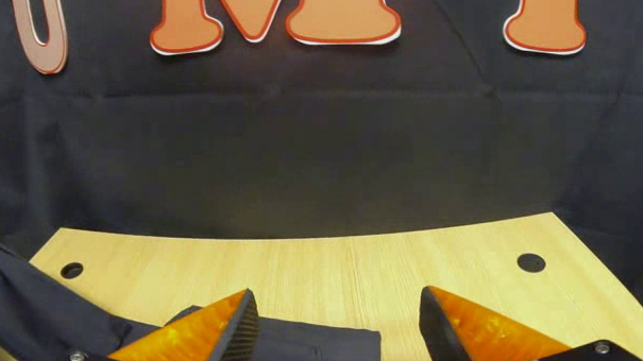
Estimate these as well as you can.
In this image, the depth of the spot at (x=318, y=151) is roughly 21 inches.
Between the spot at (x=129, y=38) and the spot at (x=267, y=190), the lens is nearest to the spot at (x=129, y=38).
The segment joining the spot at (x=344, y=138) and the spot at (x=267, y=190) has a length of 7 inches.
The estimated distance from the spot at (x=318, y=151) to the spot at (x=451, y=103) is 9 inches.
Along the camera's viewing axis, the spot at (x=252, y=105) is 20 inches out.
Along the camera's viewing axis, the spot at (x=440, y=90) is 19 inches out.
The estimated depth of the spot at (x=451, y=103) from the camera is 19 inches.
